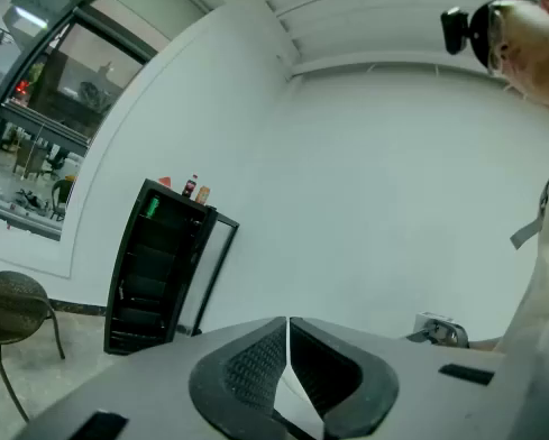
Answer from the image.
### What's the distance to the spot at pixel (235,149) from the camera position?
A: 288.0 centimeters B: 87.0 centimeters C: 193.2 centimeters D: 129.6 centimeters
D

### What's the distance from my viewpoint to the spot at pixel (161,150)?
A: 196.6 centimeters B: 93.6 centimeters
B

### which is deeper the spot at pixel (303,176) or the spot at pixel (439,199)
A: the spot at pixel (303,176) B: the spot at pixel (439,199)
A

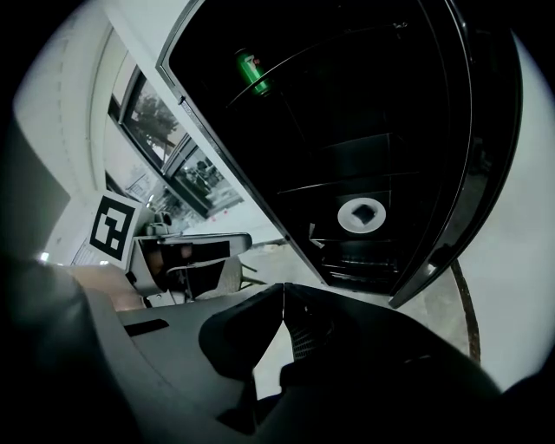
### What's the distance to the spot at pixel (366,245) from the camera position?
A: 84.2 centimeters B: 54.5 centimeters C: 35.2 centimeters
B

### What's the distance from my viewpoint to the spot at pixel (179,276)?
A: 13.7 centimeters B: 7.6 centimeters
A

### which is deeper the spot at pixel (370,236) or the spot at pixel (191,204)
A: the spot at pixel (191,204) B: the spot at pixel (370,236)
A

